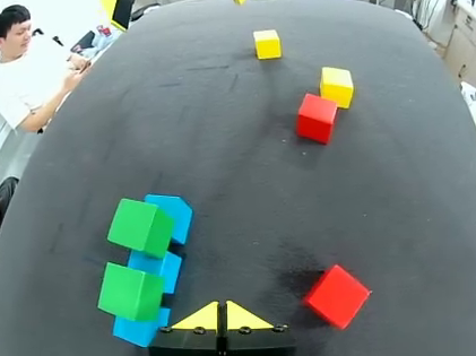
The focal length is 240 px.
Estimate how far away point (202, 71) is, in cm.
27.5
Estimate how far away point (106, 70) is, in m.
0.35
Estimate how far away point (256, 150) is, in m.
0.21
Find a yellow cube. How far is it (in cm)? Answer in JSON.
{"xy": [337, 85], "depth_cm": 18.4}
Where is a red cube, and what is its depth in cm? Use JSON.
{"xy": [317, 113], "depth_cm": 17.7}
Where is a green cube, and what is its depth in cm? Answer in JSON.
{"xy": [140, 226], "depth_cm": 14.0}
